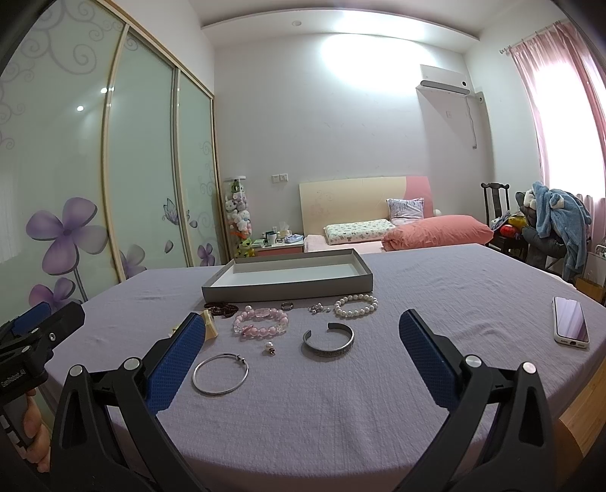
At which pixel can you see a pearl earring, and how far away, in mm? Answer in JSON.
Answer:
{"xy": [270, 348], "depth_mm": 268}

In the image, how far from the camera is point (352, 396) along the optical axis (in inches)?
7.29

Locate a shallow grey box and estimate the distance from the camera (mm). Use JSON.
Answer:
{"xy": [288, 291], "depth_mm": 410}

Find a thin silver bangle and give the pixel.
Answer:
[221,374]

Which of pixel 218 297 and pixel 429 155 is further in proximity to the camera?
pixel 429 155

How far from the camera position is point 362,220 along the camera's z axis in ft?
7.914

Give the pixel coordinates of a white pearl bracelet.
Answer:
(356, 305)

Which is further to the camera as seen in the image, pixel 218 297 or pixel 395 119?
pixel 395 119

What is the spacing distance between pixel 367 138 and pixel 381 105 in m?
0.482

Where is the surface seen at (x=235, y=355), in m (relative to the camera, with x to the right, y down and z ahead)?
(-0.083, 0.137, 0.260)

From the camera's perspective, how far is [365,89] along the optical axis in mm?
2183

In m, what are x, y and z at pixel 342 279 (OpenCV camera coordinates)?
(0.070, 0.059, 0.402)

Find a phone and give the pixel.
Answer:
(571, 326)

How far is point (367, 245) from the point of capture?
1.862 meters

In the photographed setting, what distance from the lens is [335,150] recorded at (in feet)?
7.708

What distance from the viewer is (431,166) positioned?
233.1 cm

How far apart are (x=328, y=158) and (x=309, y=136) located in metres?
0.324

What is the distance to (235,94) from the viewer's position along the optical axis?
2233 millimetres

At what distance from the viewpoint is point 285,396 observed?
7.66 inches

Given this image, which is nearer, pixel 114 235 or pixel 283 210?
pixel 114 235

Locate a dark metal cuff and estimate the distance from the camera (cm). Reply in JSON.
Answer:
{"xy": [328, 343], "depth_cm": 27.8}

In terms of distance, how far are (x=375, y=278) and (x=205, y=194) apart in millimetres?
2041

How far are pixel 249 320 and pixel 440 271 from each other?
40.5cm
